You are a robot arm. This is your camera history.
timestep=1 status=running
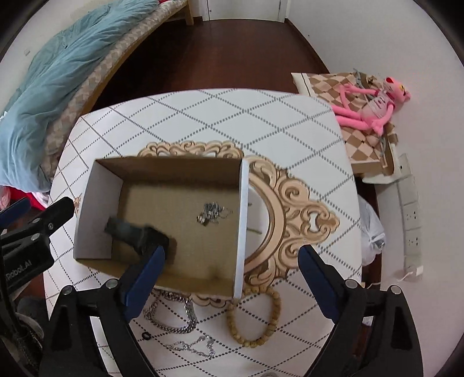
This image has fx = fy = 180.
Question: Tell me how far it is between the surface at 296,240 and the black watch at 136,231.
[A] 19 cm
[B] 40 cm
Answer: [A] 19 cm

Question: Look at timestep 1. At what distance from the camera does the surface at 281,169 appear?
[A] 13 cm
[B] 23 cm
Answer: [B] 23 cm

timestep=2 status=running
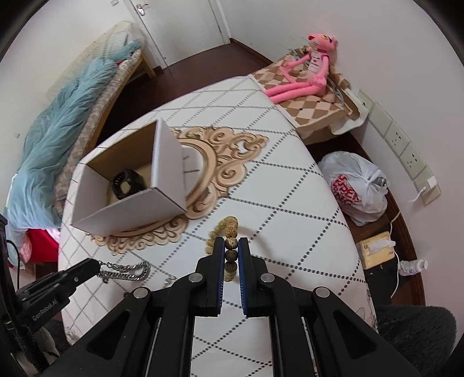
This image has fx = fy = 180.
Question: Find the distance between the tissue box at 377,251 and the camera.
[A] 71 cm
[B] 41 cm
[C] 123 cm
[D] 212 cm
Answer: [B] 41 cm

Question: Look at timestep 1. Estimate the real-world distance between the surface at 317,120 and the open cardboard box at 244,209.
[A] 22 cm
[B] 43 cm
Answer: [A] 22 cm

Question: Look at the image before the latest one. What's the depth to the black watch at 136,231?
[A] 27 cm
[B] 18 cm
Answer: [B] 18 cm

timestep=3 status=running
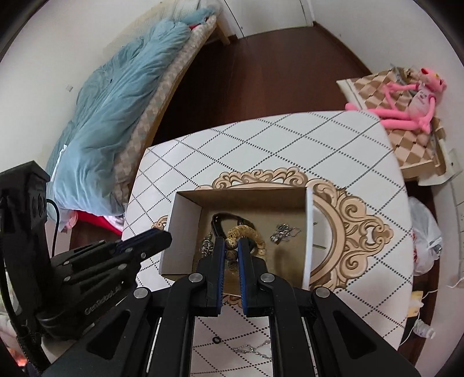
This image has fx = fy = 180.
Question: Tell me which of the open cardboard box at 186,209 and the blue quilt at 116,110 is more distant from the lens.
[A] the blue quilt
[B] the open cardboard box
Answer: [A] the blue quilt

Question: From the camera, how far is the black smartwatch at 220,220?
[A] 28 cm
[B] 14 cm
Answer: [A] 28 cm

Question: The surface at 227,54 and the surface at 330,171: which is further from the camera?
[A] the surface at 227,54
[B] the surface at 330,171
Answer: [A] the surface at 227,54

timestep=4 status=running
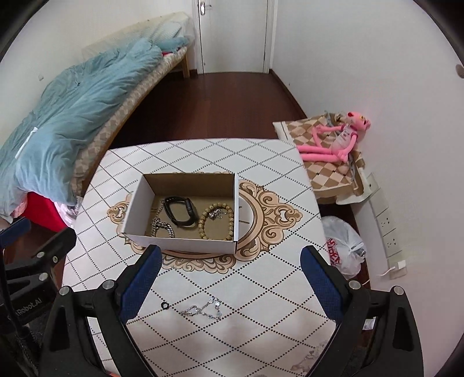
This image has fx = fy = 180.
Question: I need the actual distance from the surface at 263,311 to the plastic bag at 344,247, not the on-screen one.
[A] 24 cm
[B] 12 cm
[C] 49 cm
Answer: [C] 49 cm

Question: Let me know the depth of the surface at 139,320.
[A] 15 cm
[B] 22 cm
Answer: [B] 22 cm

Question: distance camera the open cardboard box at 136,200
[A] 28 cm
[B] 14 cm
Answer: [A] 28 cm

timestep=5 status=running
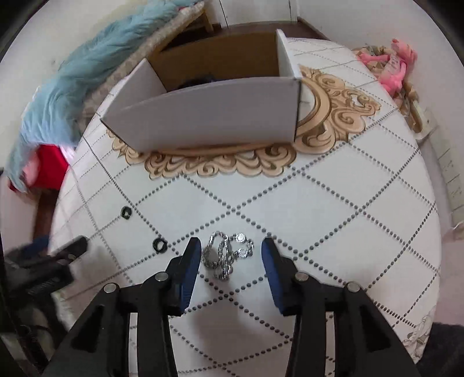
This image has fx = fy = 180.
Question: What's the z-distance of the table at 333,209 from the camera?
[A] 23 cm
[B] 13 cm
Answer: [B] 13 cm

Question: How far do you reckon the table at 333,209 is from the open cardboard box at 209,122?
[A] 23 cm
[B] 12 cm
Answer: [B] 12 cm

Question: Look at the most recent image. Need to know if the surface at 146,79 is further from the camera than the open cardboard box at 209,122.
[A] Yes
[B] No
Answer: [A] Yes

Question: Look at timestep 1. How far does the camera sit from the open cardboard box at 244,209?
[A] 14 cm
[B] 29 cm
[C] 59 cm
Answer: [A] 14 cm

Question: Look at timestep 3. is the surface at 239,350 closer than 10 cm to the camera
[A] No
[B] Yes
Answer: [A] No

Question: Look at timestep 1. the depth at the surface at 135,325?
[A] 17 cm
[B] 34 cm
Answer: [A] 17 cm

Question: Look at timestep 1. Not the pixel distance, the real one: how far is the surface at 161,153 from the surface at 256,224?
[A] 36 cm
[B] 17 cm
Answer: [B] 17 cm

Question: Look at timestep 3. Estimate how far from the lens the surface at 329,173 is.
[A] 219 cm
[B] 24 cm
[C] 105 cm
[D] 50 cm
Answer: [B] 24 cm

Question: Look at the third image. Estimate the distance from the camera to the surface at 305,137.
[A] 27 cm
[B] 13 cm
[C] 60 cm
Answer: [A] 27 cm

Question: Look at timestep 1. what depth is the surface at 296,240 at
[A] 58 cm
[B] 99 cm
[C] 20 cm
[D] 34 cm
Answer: [C] 20 cm

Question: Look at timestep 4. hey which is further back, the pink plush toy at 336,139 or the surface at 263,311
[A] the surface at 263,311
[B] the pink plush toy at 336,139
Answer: [B] the pink plush toy at 336,139

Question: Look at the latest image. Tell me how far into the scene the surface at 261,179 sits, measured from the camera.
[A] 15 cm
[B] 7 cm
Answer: [A] 15 cm

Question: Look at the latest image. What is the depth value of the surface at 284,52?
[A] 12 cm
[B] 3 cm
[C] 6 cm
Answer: [A] 12 cm

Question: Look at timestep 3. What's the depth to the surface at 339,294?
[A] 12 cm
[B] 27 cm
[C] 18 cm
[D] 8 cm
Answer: [C] 18 cm

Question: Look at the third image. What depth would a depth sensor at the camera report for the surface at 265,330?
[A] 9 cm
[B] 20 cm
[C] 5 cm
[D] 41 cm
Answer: [B] 20 cm

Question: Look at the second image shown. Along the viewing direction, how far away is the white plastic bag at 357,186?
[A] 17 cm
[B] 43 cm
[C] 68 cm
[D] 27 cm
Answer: [B] 43 cm

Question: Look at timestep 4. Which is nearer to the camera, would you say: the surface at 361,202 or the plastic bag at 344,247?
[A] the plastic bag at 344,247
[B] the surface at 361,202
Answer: [A] the plastic bag at 344,247

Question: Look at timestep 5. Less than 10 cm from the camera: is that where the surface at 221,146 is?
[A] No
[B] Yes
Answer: [A] No

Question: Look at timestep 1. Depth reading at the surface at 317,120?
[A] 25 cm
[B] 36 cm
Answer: [A] 25 cm

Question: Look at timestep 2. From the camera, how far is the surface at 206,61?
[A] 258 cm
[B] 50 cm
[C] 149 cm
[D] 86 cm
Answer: [C] 149 cm

